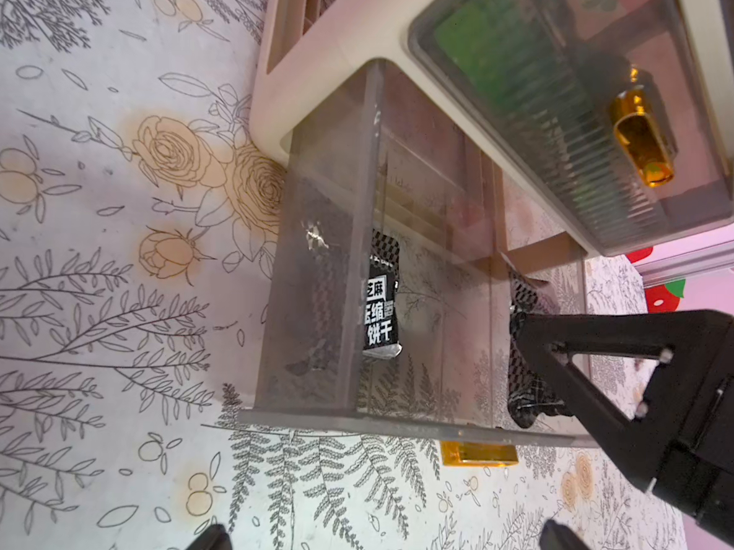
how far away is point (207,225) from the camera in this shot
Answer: 17 centimeters.
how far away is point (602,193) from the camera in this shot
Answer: 18 centimeters.
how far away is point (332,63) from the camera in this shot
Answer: 15 centimeters.
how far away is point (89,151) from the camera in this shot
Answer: 15 centimeters.
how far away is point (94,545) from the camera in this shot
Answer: 12 centimeters.
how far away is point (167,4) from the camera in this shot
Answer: 19 centimeters.
